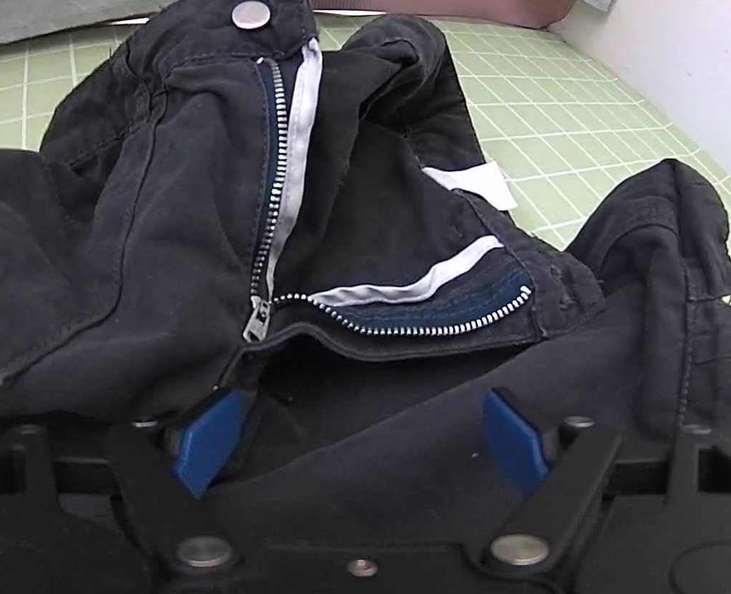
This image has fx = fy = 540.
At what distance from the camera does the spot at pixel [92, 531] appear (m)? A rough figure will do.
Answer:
Depth: 0.06 m.
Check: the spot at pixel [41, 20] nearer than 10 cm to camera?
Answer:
No
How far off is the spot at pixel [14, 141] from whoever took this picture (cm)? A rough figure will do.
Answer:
It's about 27 cm away.
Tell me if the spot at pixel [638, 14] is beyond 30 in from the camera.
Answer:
No
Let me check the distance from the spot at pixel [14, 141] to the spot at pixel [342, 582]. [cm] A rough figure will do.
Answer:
Looks like 33 cm.
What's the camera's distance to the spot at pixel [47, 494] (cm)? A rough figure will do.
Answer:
7 cm or so.
